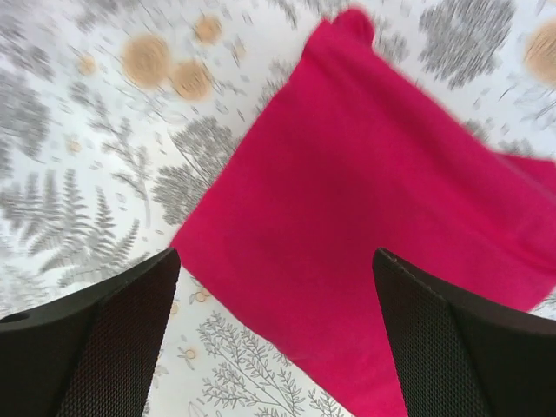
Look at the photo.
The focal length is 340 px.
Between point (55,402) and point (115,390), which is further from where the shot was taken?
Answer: point (115,390)
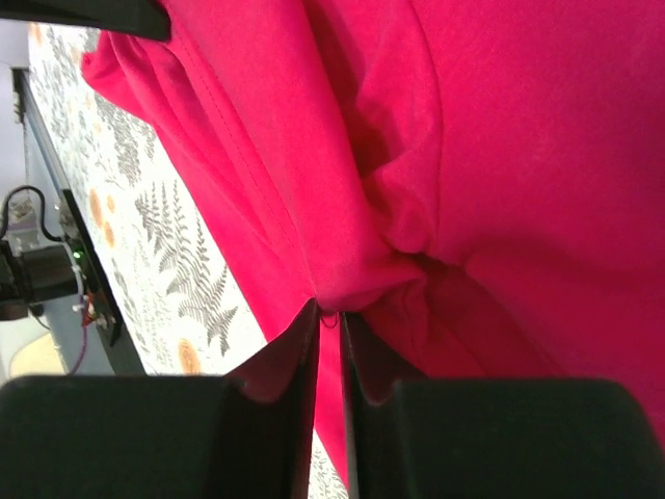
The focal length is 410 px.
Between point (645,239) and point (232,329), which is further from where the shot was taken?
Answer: point (232,329)
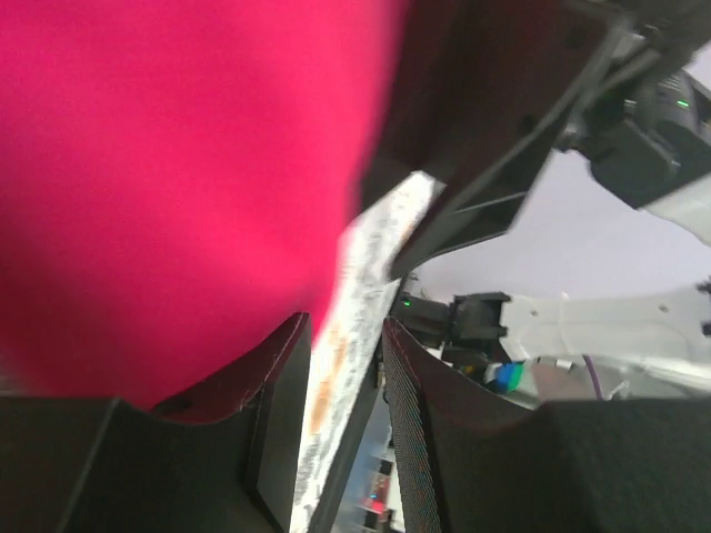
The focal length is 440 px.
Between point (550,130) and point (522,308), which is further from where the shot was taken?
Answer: point (522,308)
